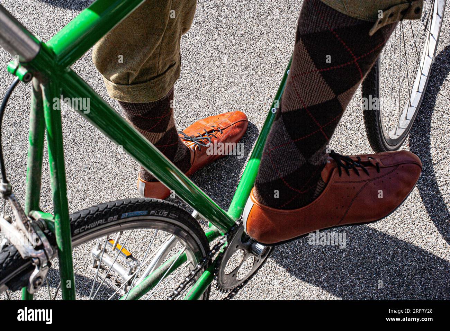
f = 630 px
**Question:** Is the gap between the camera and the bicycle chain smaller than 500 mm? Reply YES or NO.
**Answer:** NO

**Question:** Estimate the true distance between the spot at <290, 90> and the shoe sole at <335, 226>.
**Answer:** 287 mm

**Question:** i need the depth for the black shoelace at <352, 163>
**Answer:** 1050 mm

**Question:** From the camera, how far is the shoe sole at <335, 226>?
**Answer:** 1076 mm

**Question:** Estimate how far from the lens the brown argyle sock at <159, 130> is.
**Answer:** 1183 mm

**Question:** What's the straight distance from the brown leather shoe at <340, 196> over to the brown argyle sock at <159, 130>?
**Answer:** 369 mm

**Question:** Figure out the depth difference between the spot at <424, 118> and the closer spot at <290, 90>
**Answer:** 505 mm

